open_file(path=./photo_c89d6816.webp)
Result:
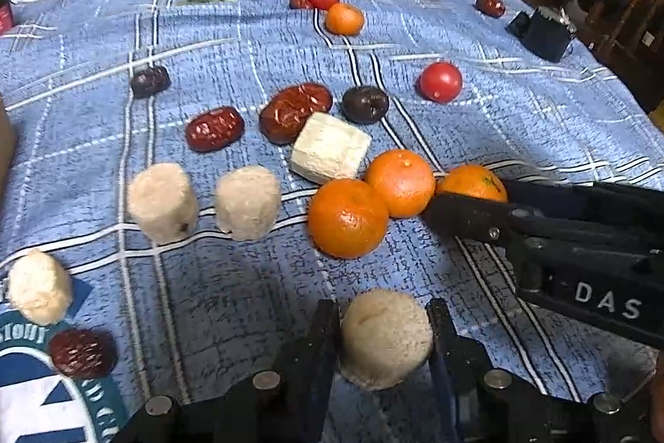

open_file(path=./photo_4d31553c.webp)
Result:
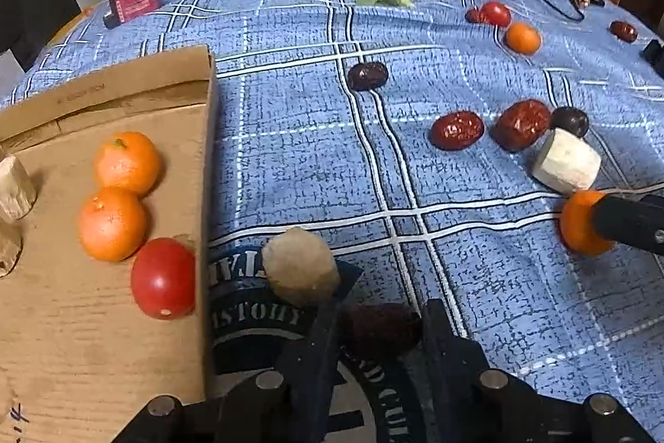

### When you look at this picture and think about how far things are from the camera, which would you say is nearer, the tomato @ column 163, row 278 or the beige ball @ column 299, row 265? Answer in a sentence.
That would be the tomato.

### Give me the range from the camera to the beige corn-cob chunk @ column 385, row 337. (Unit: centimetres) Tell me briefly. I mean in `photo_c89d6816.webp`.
Close to 9.9 centimetres.

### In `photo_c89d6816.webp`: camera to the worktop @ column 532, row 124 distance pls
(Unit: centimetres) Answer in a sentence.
It's about 26.2 centimetres away.

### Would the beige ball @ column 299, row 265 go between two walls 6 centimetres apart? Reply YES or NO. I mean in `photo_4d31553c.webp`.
YES

